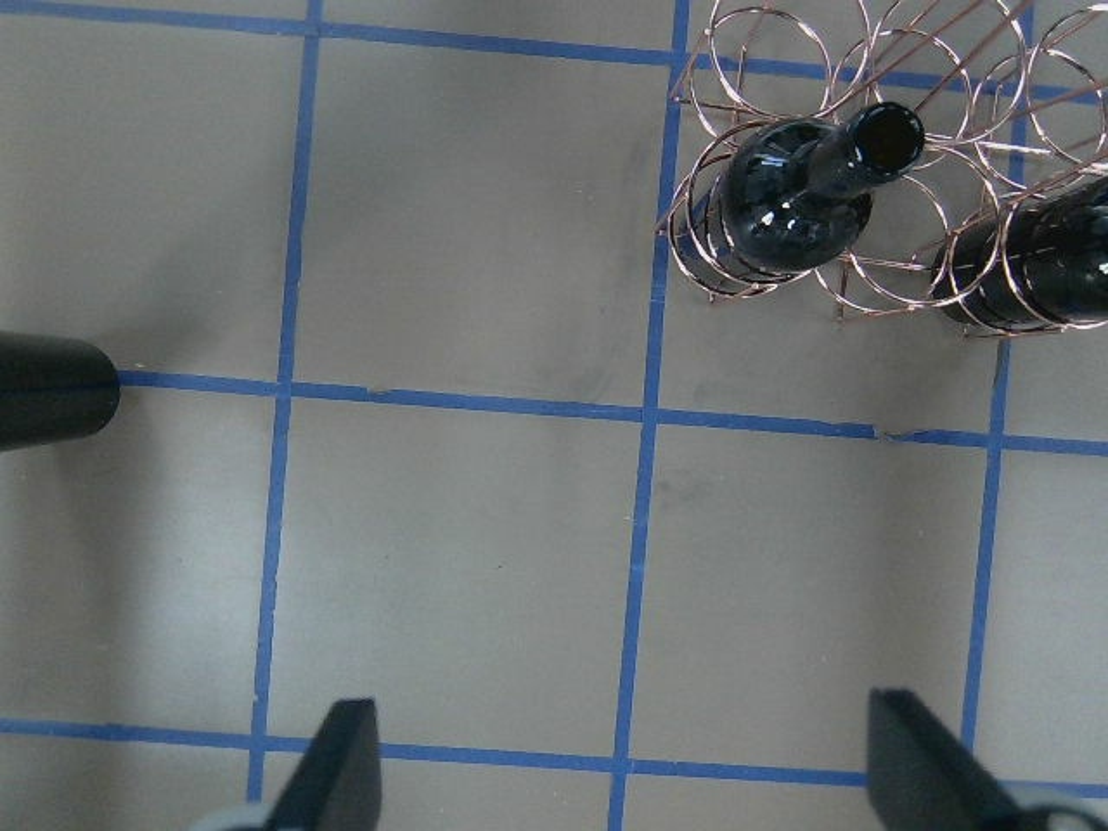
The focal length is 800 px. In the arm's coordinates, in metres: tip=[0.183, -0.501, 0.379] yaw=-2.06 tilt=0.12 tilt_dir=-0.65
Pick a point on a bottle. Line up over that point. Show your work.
Bottle: at (790, 203)
Where the gripper would land: (567, 519)
Offset right in the image ≈ 0.096 m
Offset up in the image ≈ 0.158 m
Image right, in the arm's axes = (cos(yaw), sin(yaw)) = (cos(-2.06), sin(-2.06)) = (-0.470, -0.883)
Image up, in the arm's axes = (-sin(yaw), cos(yaw)) = (0.883, -0.470)
Move = offset right × image right + offset up × image up = 0.096 × (-0.470, -0.883) + 0.158 × (0.883, -0.470) = (0.094, -0.159) m
Target = tip + move = (0.183, -0.501) + (0.094, -0.159) = (0.277, -0.660) m
Distance to move = √(0.094² + (-0.159)²) = 0.185 m
Lined up to begin with (within 0.02 m)? 0.185 ≥ 0.02, so no
